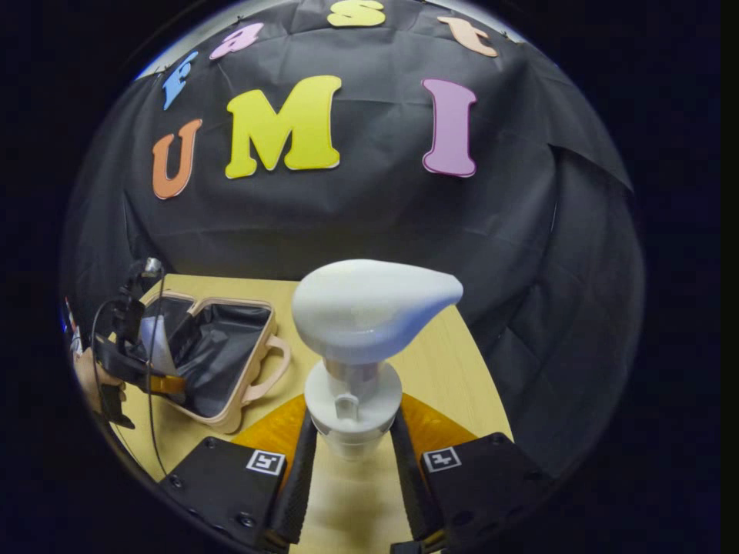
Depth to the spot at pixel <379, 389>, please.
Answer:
0.097m
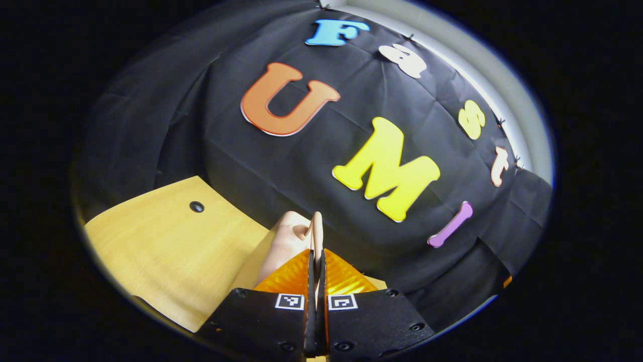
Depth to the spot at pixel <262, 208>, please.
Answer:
0.532m
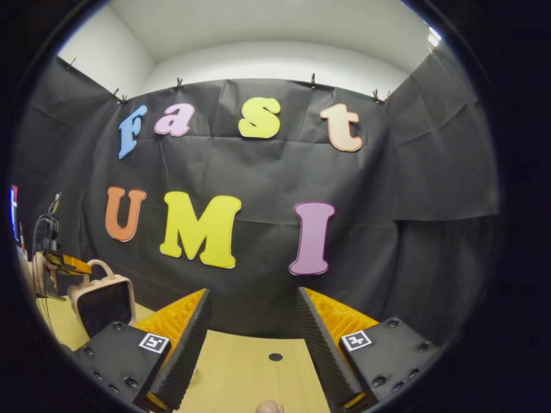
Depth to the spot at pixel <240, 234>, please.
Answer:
0.815m
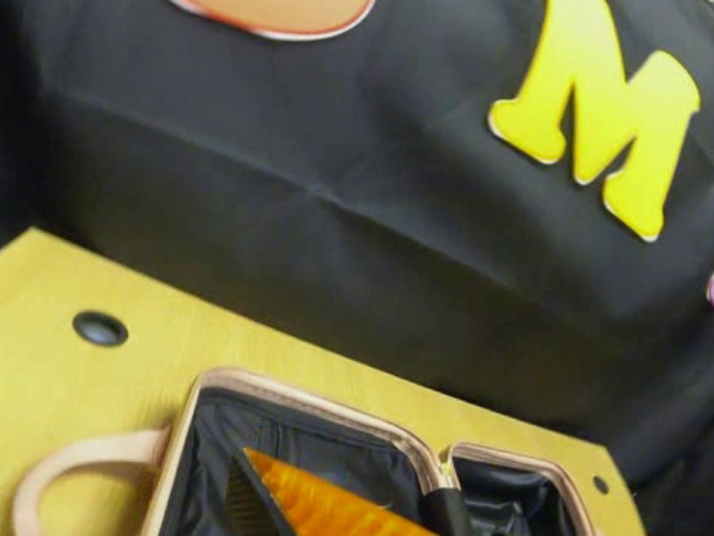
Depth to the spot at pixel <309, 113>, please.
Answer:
0.462m
